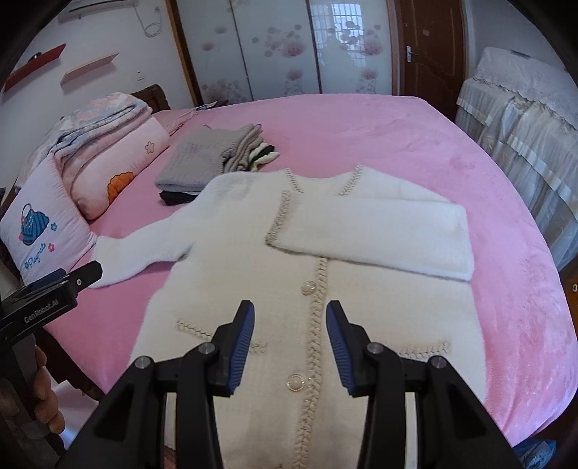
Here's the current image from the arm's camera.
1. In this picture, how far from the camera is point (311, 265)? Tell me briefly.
Close to 13.7 inches.
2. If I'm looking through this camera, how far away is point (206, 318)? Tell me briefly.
Around 12.3 inches.
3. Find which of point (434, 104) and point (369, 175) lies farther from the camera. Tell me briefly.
Point (434, 104) is the more distant one.
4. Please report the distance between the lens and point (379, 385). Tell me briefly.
Around 2.3 inches.
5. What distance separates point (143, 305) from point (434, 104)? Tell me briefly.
128.2 inches
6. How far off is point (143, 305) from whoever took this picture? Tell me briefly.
It's 13.8 inches away.
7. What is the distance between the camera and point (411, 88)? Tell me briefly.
Roughly 72.6 inches.
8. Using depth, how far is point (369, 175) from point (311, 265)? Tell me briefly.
Straight line: 10.8 inches.
